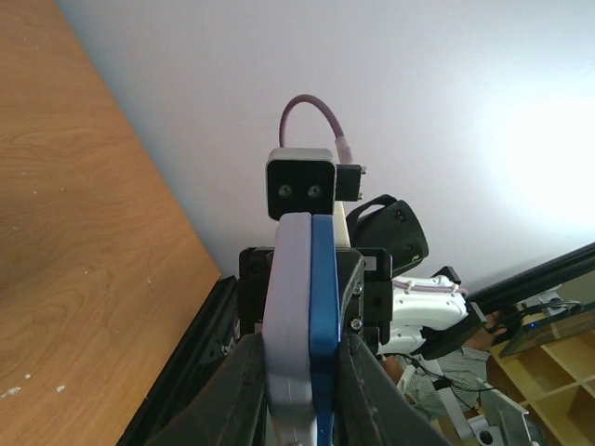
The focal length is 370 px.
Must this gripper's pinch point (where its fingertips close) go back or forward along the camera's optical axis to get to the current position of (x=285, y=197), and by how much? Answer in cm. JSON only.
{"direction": "forward", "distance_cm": 12.8}

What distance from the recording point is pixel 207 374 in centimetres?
49.9

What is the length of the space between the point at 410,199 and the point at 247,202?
0.328m

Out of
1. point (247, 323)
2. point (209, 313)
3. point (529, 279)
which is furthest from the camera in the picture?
point (529, 279)

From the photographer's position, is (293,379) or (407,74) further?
(407,74)

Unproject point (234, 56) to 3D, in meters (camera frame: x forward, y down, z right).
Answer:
(0.681, -0.316, -0.113)

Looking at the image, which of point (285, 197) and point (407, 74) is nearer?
point (285, 197)

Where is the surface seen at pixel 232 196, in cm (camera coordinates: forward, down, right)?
(74.7, -5.7, -12.6)

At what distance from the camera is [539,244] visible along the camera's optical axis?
733mm

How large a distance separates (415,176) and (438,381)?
44.8 cm

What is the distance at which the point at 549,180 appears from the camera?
2.277 ft

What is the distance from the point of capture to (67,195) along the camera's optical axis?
44.2 cm

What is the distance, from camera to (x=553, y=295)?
2.433 feet

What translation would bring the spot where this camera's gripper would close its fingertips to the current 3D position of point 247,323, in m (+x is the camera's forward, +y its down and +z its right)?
(0.151, 0.033, -0.033)

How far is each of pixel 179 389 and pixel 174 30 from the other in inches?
24.32

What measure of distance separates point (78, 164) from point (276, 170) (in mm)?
397

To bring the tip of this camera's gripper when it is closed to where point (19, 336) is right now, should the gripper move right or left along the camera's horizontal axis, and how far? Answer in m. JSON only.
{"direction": "left", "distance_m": 0.237}

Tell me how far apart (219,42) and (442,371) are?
32.31 inches

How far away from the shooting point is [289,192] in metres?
0.221

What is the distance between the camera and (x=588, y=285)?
0.711 meters

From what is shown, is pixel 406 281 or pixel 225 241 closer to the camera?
pixel 406 281

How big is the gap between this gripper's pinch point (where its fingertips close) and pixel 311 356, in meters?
0.016

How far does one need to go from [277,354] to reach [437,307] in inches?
15.66

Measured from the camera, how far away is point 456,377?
0.802 m

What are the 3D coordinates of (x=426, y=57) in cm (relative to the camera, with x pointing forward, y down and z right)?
(65.4, -30.2, 23.9)

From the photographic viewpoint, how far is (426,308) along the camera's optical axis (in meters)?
0.426

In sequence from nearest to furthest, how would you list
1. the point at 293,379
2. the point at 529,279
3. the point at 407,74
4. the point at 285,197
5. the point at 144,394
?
the point at 293,379
the point at 285,197
the point at 144,394
the point at 407,74
the point at 529,279
